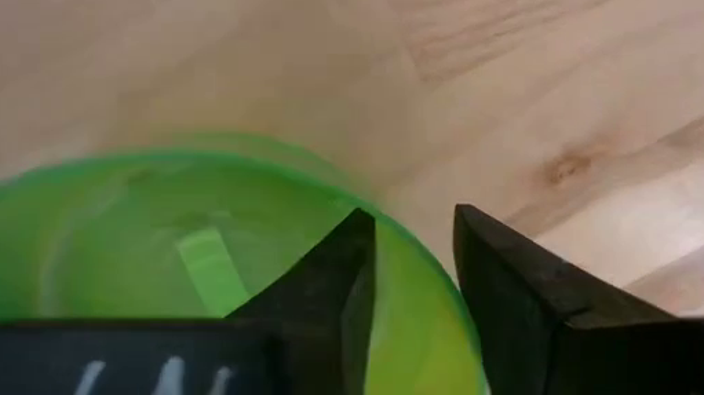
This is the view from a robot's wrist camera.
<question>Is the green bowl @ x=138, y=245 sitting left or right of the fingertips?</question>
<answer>left</answer>
